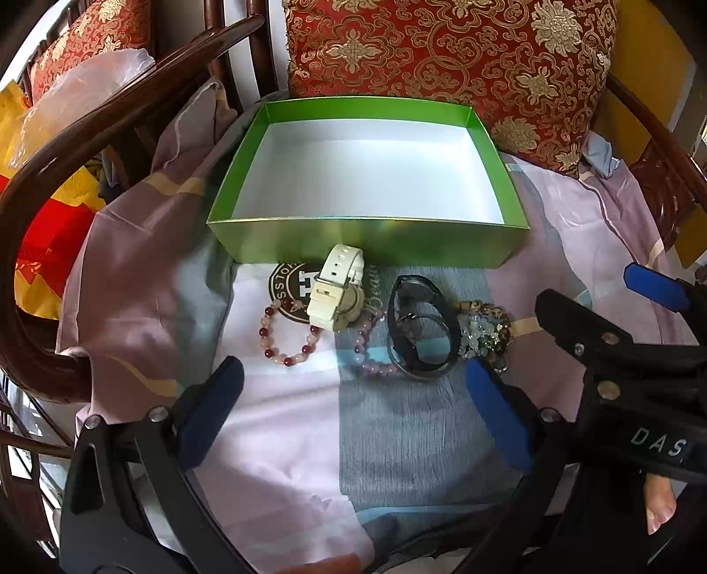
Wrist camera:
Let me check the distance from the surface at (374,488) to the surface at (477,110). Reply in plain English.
I get 42.5 cm.
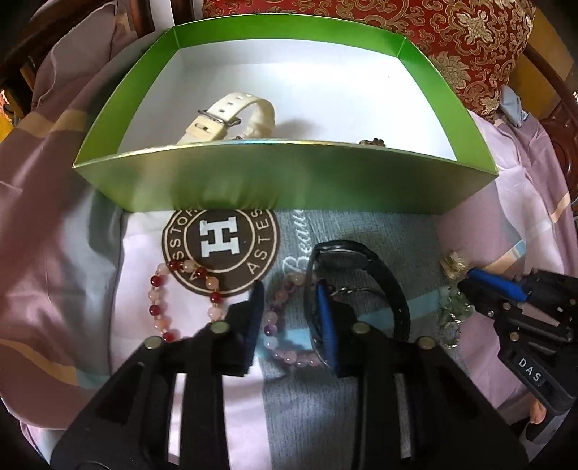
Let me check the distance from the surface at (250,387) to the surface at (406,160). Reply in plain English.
I get 15.5 cm.
